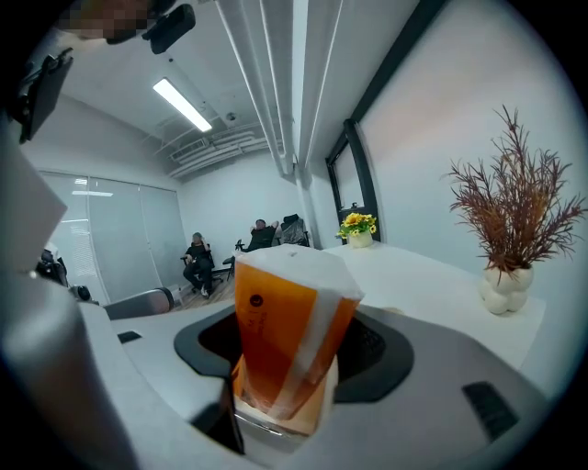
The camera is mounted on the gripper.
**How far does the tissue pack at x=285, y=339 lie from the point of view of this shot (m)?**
0.066

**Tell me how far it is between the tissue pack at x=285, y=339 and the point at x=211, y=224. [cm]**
370.2

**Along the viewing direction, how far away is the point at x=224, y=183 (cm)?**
308.9

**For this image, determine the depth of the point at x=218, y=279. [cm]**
287.2

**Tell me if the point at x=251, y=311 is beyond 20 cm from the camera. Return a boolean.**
false

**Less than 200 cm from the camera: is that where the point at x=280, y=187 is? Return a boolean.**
false

